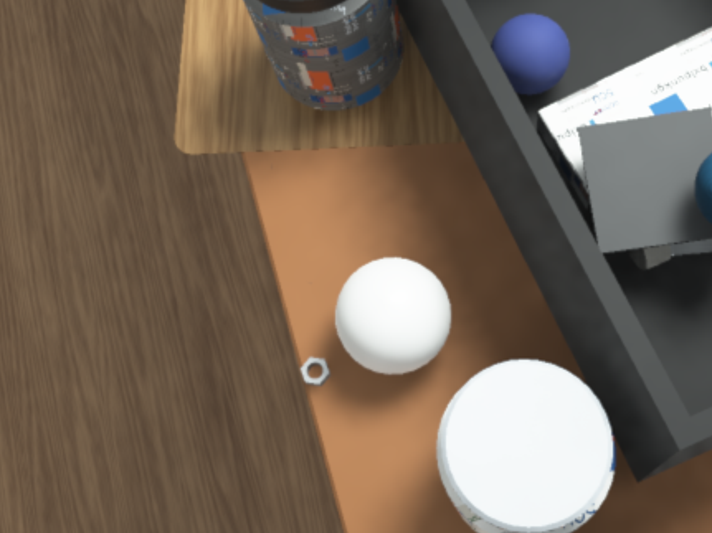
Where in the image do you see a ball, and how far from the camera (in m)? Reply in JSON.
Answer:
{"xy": [392, 316], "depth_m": 0.458}

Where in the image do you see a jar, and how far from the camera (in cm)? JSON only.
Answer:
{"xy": [526, 454], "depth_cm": 39.0}

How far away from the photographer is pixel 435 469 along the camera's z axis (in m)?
0.489

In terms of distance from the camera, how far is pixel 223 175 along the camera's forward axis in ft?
5.267

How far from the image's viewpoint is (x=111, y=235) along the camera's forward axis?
1.600m

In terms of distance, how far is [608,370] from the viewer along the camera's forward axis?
1.392ft

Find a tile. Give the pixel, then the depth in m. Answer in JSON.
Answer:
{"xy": [648, 179], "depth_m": 0.468}

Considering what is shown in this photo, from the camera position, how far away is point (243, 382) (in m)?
1.496

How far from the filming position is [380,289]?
46.2cm

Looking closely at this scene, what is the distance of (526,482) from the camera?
1.268 feet

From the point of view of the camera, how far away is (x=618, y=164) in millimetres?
472
